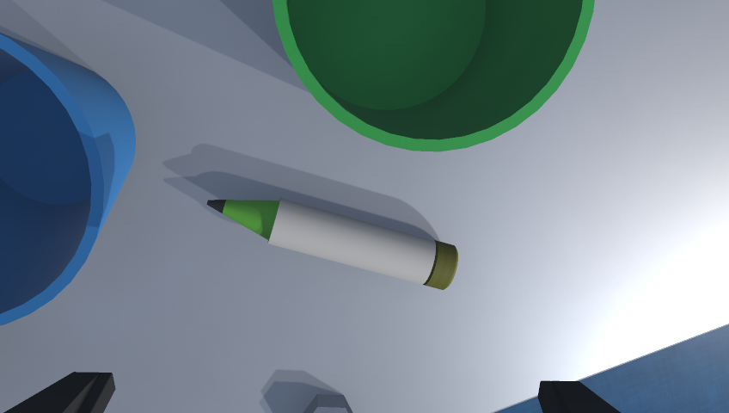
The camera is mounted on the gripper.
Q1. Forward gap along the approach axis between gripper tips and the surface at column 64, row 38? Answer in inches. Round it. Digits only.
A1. 5

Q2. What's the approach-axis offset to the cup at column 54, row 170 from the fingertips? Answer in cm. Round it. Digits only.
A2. 10

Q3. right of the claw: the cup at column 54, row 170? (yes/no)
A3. No

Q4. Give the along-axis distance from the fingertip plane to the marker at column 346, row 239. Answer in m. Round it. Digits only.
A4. 0.09

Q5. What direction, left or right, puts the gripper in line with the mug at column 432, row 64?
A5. right

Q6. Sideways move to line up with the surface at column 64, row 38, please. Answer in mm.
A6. left by 98

